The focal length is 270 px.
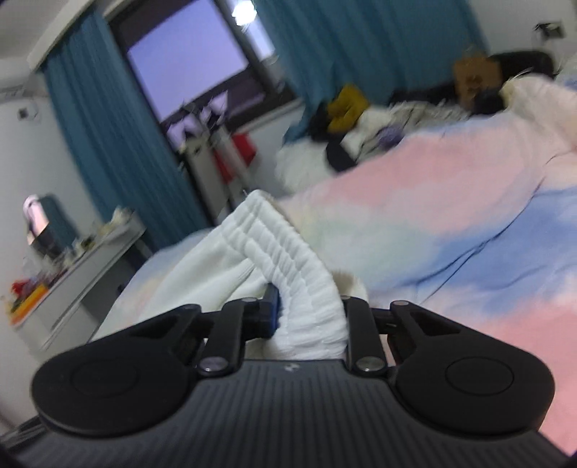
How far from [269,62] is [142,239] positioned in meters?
1.610

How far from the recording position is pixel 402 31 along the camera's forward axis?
1.232m

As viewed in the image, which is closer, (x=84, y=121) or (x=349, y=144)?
(x=349, y=144)

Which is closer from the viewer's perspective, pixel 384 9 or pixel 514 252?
pixel 514 252

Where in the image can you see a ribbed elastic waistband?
(289, 259)

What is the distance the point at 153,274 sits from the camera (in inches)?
25.88

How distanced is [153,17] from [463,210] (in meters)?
2.314

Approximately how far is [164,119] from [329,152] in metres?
1.370

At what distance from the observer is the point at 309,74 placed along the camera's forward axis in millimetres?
1353

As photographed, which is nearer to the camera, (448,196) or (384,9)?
(448,196)

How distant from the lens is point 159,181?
1.717 m

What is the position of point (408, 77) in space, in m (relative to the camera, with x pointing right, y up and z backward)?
(0.698, 0.913, -1.363)

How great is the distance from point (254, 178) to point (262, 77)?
27.43 inches

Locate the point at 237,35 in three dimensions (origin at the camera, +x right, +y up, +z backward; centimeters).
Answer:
(-38.4, 129.9, -146.1)

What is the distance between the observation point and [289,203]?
63.0 cm

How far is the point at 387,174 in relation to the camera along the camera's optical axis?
1.739 ft

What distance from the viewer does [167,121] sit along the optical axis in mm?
1753

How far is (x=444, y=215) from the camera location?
0.359m

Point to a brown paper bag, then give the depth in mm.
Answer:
(476, 76), 1065 mm
